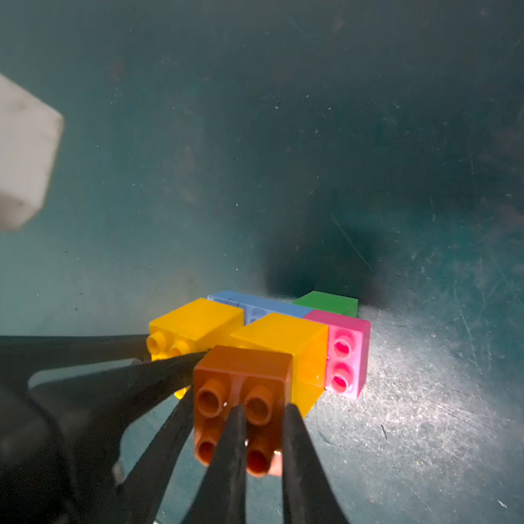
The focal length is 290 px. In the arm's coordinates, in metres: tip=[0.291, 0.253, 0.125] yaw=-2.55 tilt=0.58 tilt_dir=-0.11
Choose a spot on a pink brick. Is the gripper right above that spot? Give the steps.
Pink brick: pixel (347, 352)
Spot straight below the gripper: (256, 425)
Gap right in the image ≈ 0.019 m
Gap up in the image ≈ 0.007 m
Image right, in the arm's axes = (cos(yaw), sin(yaw)) = (cos(-2.55), sin(-2.55)) = (-0.830, -0.558)
Image up, in the arm's axes = (-sin(yaw), cos(yaw)) = (0.558, -0.830)
Move = gap right × image right + gap up × image up = 0.019 × (-0.830, -0.558) + 0.007 × (0.558, -0.830) = (-0.012, -0.016) m
Goal = tip + move = (0.291, 0.253) + (-0.012, -0.016) = (0.279, 0.237) m
Distance to move = √((-0.012)² + (-0.016)²) = 0.02000 m
Lined up (within 0.02 m)? 0.02000 ≥ 0.02, so no
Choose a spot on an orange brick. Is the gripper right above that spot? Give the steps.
Orange brick: pixel (239, 377)
Spot straight below the gripper: (256, 425)
Gap right in the image ≈ -0.004 m
Gap up in the image ≈ 0.016 m
Image right, in the arm's axes = (cos(yaw), sin(yaw)) = (cos(-2.55), sin(-2.55)) = (-0.830, -0.558)
Image up, in the arm's axes = (-sin(yaw), cos(yaw)) = (0.558, -0.830)
Move = gap right × image right + gap up × image up = -0.004 × (-0.830, -0.558) + 0.016 × (0.558, -0.830) = (0.012, -0.011) m
Goal = tip + move = (0.291, 0.253) + (0.012, -0.011) = (0.303, 0.242) m
Distance to move = √(0.012² + (-0.011)²) = 0.016 m
Lined up (within 0.02 m)? 0.016 < 0.02, so yes
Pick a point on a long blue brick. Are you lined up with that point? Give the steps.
Long blue brick: pixel (257, 306)
Spot straight below the gripper: (256, 425)
Gap right in the image ≈ -0.030 m
Gap up in the image ≈ 0.019 m
Image right, in the arm's axes = (cos(yaw), sin(yaw)) = (cos(-2.55), sin(-2.55)) = (-0.830, -0.558)
Image up, in the arm's axes = (-sin(yaw), cos(yaw)) = (0.558, -0.830)
Move = gap right × image right + gap up × image up = -0.030 × (-0.830, -0.558) + 0.019 × (0.558, -0.830) = (0.036, 0.001) m
Goal = tip + move = (0.291, 0.253) + (0.036, 0.001) = (0.327, 0.254) m
Distance to move = √(0.036² + 0.001²) = 0.036 m
Lined up (within 0.02 m)? 0.036 ≥ 0.02, so no
